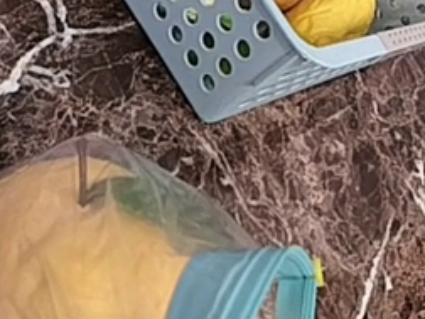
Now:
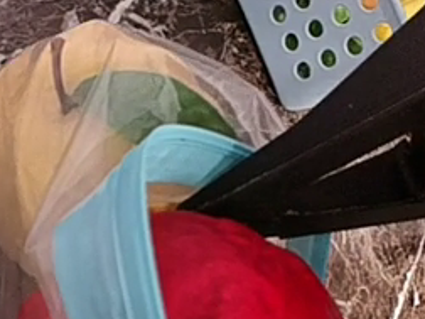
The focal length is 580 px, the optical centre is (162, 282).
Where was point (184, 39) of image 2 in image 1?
[89, 78]
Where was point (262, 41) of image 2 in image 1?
[169, 61]
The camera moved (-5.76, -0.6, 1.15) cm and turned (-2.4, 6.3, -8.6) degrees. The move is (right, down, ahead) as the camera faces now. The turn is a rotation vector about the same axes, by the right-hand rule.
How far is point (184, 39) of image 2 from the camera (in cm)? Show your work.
Same point in image 1: (89, 78)
Lens distortion: too large to triangulate
Estimated depth ≈ 24.4 cm
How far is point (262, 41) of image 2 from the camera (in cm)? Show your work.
Same point in image 1: (169, 61)
Lens distortion: too large to triangulate
Estimated depth ≈ 26.2 cm
